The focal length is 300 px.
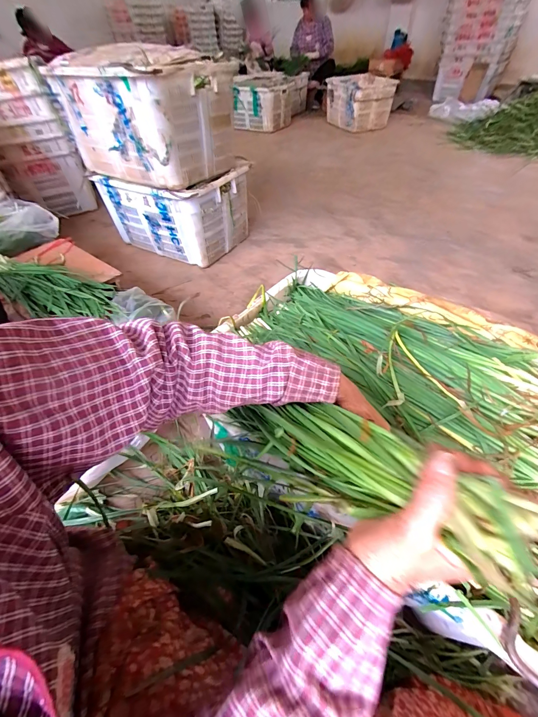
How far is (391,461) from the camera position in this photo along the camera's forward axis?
25.5cm

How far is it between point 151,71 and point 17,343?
100.4 centimetres

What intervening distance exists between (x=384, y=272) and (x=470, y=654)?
1387 mm

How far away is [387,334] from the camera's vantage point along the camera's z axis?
0.574 metres

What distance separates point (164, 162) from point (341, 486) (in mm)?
1194

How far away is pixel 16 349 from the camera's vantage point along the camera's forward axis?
0.719 ft

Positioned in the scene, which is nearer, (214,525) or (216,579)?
(216,579)

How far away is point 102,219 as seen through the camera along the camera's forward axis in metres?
1.783

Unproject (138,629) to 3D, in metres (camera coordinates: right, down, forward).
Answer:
(-0.147, 0.305, 0.338)

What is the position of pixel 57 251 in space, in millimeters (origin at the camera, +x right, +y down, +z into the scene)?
(-744, -377, 1055)

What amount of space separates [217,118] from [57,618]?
1.367 meters

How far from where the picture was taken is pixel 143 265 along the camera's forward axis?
1516mm

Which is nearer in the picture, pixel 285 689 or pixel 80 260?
pixel 285 689

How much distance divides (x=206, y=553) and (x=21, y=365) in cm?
40.9

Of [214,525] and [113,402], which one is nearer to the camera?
[113,402]

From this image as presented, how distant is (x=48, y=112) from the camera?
1.366 meters

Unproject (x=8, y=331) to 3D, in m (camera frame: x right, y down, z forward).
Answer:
(-0.191, -0.019, 0.220)

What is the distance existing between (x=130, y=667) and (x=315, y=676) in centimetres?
22.7

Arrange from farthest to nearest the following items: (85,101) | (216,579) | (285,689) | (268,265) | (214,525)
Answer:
(268,265)
(85,101)
(214,525)
(216,579)
(285,689)

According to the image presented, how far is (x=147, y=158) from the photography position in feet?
3.448

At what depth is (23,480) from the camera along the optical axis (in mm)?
217

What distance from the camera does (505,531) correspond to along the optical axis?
174 mm

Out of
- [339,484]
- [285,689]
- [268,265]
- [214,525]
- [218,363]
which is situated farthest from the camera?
[268,265]
